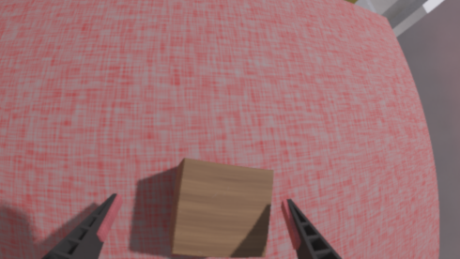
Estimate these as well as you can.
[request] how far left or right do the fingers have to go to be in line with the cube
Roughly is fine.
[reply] right 1 centimeter
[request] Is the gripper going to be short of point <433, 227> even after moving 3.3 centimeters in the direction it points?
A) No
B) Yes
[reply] B
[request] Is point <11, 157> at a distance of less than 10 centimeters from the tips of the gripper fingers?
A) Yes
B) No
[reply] B
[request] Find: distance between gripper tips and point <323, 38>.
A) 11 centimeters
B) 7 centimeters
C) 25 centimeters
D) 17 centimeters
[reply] C
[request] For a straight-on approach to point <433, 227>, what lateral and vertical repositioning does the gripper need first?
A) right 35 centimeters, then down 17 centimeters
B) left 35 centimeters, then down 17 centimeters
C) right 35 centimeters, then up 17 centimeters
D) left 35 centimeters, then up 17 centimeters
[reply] A
